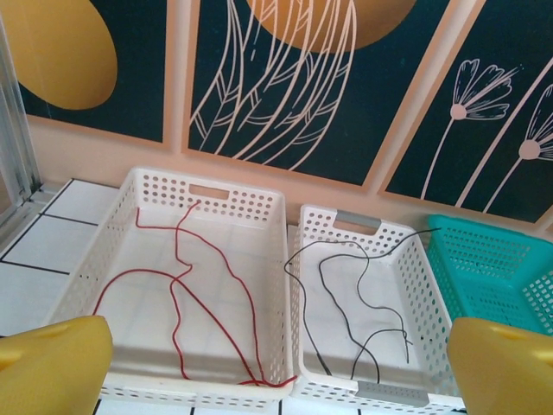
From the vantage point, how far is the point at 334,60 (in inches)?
18.67

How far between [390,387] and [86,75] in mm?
573

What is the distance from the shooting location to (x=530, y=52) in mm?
458

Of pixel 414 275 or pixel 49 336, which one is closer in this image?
pixel 49 336

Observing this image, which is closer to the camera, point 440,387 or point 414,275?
point 440,387

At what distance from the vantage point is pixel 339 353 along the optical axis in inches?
18.41

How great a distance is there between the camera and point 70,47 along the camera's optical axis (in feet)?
1.554

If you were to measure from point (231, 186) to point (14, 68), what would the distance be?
1.175 feet

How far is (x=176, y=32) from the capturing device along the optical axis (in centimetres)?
45.8

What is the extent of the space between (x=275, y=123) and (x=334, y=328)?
0.323 m

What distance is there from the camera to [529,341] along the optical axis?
0.247ft

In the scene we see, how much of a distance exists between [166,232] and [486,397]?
21.09 inches

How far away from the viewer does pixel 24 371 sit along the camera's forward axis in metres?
0.065

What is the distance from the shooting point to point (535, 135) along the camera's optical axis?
0.533 m

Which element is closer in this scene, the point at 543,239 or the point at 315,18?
the point at 315,18

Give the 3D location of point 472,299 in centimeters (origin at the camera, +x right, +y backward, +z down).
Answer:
(35.3, -60.7, 16.1)

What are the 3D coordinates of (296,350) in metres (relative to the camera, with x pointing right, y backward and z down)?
(0.024, -0.378, 0.156)
